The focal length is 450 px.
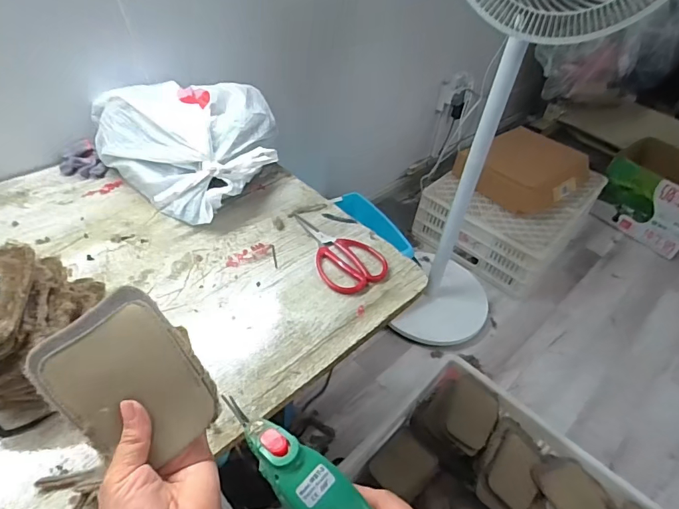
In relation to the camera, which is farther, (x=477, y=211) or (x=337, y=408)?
(x=477, y=211)

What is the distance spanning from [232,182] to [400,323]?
0.79 m

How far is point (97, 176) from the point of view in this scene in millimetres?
777

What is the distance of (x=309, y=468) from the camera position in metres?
0.31

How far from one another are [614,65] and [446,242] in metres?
1.15

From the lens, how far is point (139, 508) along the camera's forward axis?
27.7 centimetres

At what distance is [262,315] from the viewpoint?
58.7cm

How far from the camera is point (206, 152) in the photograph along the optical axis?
69.0 cm

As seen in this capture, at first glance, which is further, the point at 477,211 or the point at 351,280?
the point at 477,211

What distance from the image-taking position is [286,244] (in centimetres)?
69.4

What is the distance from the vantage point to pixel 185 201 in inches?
28.09

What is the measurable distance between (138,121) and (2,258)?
0.33 meters

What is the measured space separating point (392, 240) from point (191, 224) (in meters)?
0.68

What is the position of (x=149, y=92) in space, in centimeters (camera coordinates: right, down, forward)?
(-31.3, -26.7, 74.2)

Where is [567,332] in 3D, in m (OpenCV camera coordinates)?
(0.679, 0.233, 1.341)

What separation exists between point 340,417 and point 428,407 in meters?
0.23

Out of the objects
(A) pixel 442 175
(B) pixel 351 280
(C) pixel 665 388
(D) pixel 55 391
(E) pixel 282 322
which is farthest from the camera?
(A) pixel 442 175

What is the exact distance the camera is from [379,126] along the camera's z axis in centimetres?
173.6

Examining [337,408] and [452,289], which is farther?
[452,289]

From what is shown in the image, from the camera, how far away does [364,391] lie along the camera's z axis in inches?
44.60

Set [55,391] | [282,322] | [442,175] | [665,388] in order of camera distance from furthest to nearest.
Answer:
[442,175] > [665,388] > [282,322] > [55,391]

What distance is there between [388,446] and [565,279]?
3.539 ft

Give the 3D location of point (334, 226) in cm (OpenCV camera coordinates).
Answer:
(-0.8, -4.5, 73.8)
